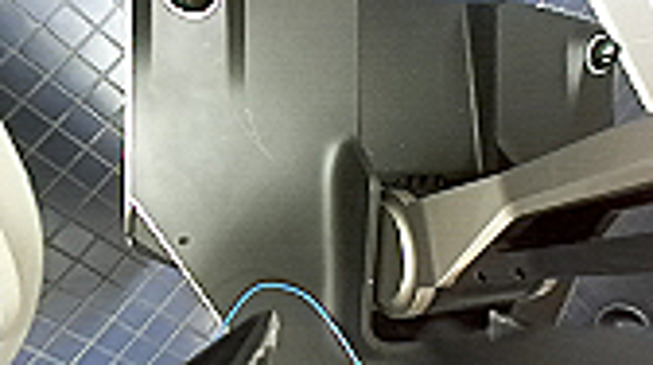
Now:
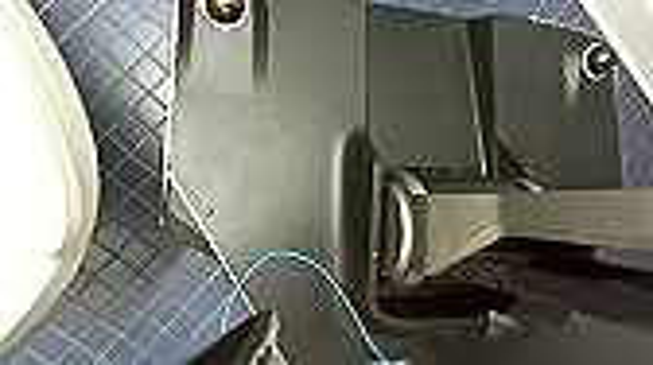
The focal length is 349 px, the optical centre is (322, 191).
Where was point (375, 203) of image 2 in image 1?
[371, 226]
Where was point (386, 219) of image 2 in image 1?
[383, 243]
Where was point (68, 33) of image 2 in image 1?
out of view
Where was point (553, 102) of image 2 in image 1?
[554, 100]
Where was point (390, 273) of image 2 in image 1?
[387, 303]
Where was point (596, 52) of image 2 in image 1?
[600, 45]
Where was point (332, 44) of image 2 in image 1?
[320, 36]
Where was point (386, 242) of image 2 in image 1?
[382, 268]
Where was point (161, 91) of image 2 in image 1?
[117, 73]
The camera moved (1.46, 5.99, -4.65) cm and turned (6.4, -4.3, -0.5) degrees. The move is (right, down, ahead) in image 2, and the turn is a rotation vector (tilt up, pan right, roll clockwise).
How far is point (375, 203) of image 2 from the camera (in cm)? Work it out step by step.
In image 1: (371, 226)
Lens distortion: small
Without the rotation = (371, 226) rotated by (-6.4, 4.3, 0.5) degrees = (399, 267)
Parallax in y = 267 - 203 = 64 px
Pixels from centre = 267 - 191 = 76 px
Depth = (focal length * move down - pixels from centre * move ahead) / parallax = (349 * 5.99 - 76 * (-4.65)) / 64 = (2090.51 - (-353.4)) / 64 = 2443.91 / 64 = 38.2 cm
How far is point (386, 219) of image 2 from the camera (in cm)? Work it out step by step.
In image 1: (383, 243)
Lens distortion: small
Without the rotation = (383, 243) rotated by (-6.4, 4.3, 0.5) degrees = (412, 286)
Parallax in y = 286 - 219 = 67 px
Pixels from centre = 286 - 191 = 95 px
Depth = (focal length * move down - pixels from centre * move ahead) / parallax = (349 * 5.99 - 95 * (-4.65)) / 67 = (2090.51 - (-441.75)) / 67 = 2532.26 / 67 = 37.8 cm
